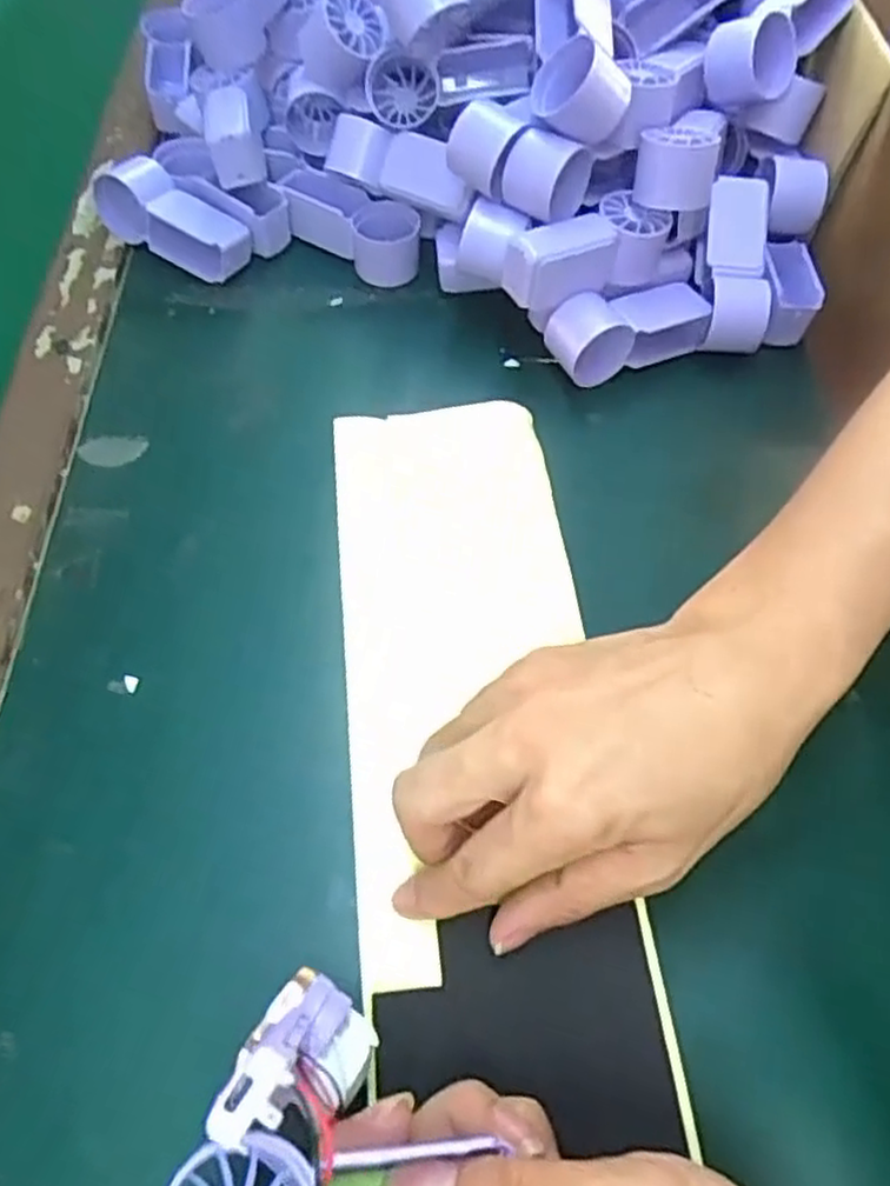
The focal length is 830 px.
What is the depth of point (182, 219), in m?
0.46
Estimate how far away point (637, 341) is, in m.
0.43
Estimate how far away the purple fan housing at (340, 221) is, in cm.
48.2
